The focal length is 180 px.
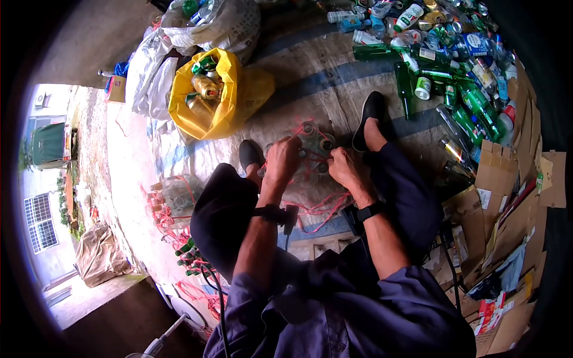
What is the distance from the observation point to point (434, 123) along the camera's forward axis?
2.057ft

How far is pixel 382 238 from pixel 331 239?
457 mm

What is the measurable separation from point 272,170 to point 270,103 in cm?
45.8

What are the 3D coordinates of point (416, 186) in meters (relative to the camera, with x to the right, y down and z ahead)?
(0.255, 0.016, 0.340)

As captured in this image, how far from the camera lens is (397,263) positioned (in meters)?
0.283

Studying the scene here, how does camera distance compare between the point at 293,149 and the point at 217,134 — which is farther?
the point at 217,134

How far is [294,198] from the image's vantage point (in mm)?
773

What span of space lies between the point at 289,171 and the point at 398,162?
28.1 cm

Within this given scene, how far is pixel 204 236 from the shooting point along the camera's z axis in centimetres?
32.5

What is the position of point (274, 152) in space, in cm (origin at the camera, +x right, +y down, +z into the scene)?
(-5.8, -6.4, 42.6)

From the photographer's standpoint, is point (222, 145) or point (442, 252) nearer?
point (442, 252)

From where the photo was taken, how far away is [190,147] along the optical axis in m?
0.846

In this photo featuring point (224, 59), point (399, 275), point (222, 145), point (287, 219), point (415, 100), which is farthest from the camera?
point (222, 145)

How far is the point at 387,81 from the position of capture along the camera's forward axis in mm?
650

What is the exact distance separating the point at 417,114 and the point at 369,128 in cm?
29.0

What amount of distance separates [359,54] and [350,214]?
2.274 ft

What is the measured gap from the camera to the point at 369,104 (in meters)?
0.625

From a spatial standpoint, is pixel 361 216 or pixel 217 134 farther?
pixel 217 134

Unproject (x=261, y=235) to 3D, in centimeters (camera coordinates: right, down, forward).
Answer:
(-7.4, 11.2, 35.0)

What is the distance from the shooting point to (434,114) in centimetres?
62.1

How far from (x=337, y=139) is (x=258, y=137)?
34.2 cm

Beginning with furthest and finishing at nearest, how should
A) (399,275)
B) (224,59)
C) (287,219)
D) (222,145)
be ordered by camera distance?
(222,145)
(224,59)
(287,219)
(399,275)

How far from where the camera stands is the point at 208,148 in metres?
0.838
